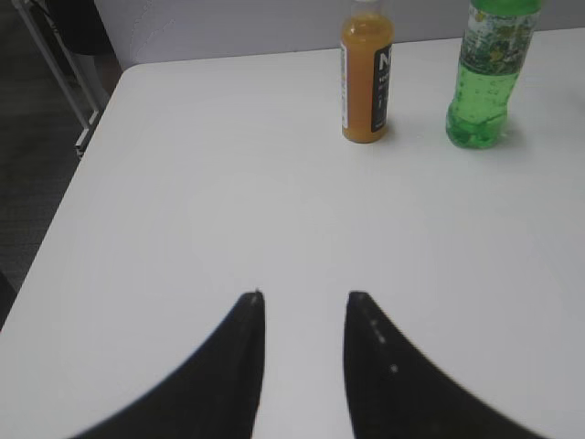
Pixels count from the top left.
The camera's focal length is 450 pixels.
Operator: Who's closer to the camera, the spot at x=231, y=330 or the spot at x=249, y=268?
Robot: the spot at x=231, y=330
Operator: Who's closer to the camera, the spot at x=41, y=150 or the spot at x=228, y=54?
Robot: the spot at x=228, y=54
Operator: Who's closer to the camera, the spot at x=204, y=318 or the spot at x=216, y=409?
Robot: the spot at x=216, y=409
Operator: distance from camera to the spot at x=558, y=39?
Robot: The camera is 62.8 centimetres from the spot at x=558, y=39.
